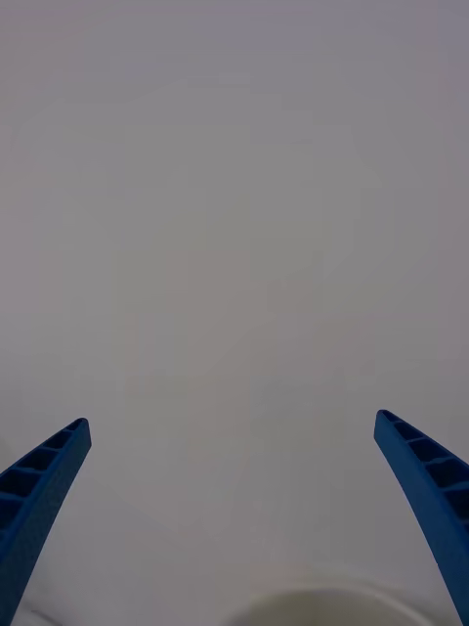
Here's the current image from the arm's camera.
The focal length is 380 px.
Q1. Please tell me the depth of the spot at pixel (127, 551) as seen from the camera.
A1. Roughly 17.2 inches.

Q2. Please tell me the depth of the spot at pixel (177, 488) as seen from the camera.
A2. The camera is 14.7 inches from the spot at pixel (177, 488).

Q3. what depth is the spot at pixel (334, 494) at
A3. It's about 11.1 inches away.

